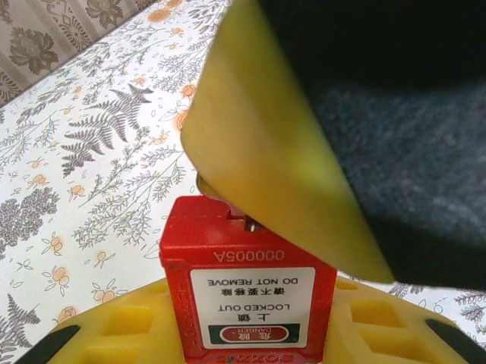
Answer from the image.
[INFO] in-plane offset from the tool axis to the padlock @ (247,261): left 0.001 meters, up 0.030 meters
